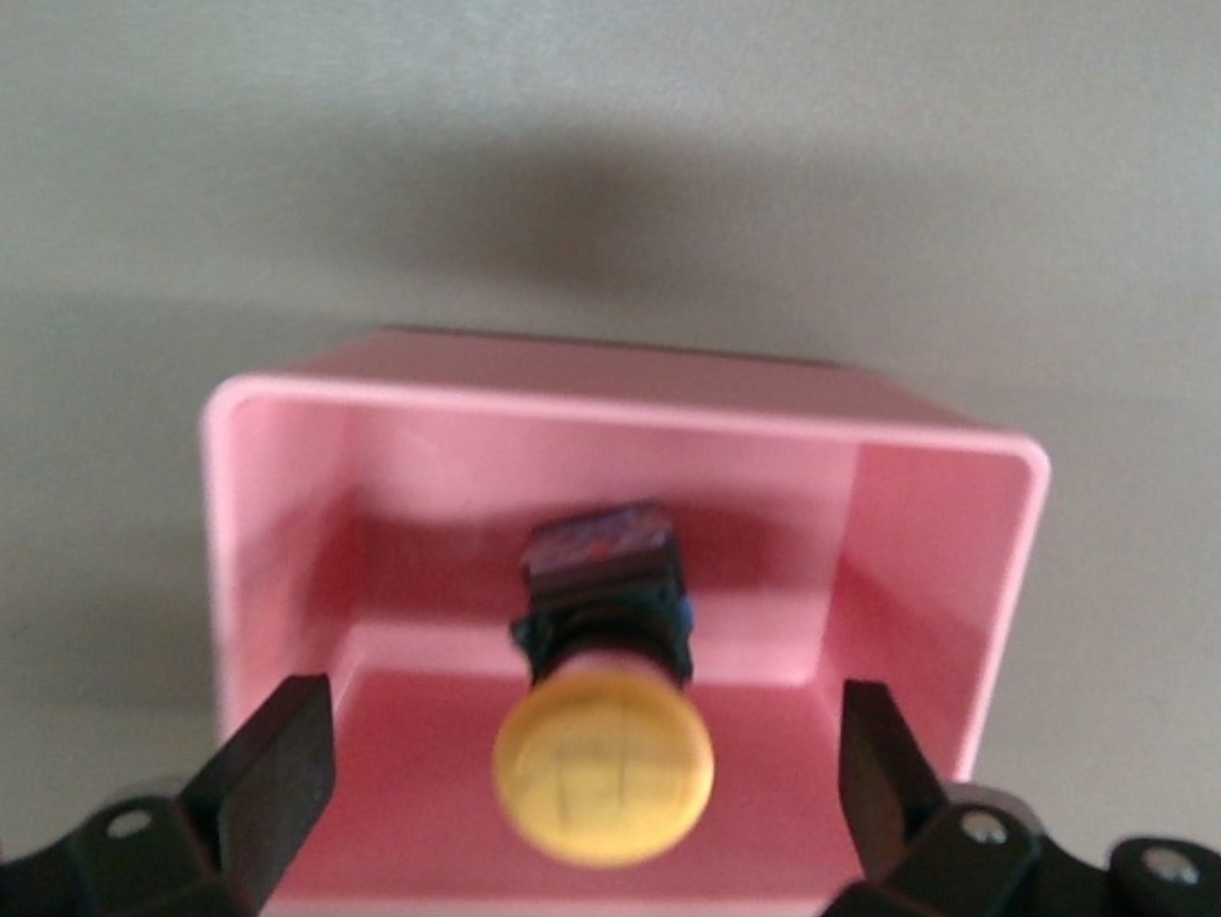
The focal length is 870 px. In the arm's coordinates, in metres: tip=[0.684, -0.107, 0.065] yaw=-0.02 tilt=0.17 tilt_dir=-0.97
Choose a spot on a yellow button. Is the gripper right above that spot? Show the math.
Yellow button: pixel (602, 766)
Spot straight below the gripper: (595, 703)
Offset right in the picture: about 0.001 m
Offset up in the picture: about -0.003 m
Picture right, in the arm's axes = (cos(yaw), sin(yaw)) = (cos(-0.02), sin(-0.02)) = (1.000, -0.020)
Picture up, in the arm's axes = (-sin(yaw), cos(yaw)) = (0.020, 1.000)
Move = offset right * picture right + offset up * picture up = 0.001 * (1.000, -0.020) + (-0.003) * (0.020, 1.000) = (0.001, -0.003) m
Target = tip + move = (0.684, -0.107) + (0.001, -0.003) = (0.685, -0.110) m
Length of the move = sqrt(0.001^2 + (-0.003)^2) = 0.003 m
Lined up (within 0.02 m)? 0.003 < 0.02, so yes
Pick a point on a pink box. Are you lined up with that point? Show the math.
Pink box: pixel (938, 517)
Spot straight below the gripper: (595, 703)
Offset right in the picture: about 0.078 m
Offset up in the picture: about 0.023 m
Picture right, in the arm's axes = (cos(yaw), sin(yaw)) = (cos(-0.02), sin(-0.02)) = (1.000, -0.020)
Picture up, in the arm's axes = (-sin(yaw), cos(yaw)) = (0.020, 1.000)
Move = offset right * picture right + offset up * picture up = 0.078 * (1.000, -0.020) + 0.023 * (0.020, 1.000) = (0.078, 0.021) m
Target = tip + move = (0.684, -0.107) + (0.078, 0.021) = (0.762, -0.086) m
Length of the move = sqrt(0.078^2 + 0.021^2) = 0.081 m
Lined up (within 0.02 m)? 0.081 >= 0.02, so no
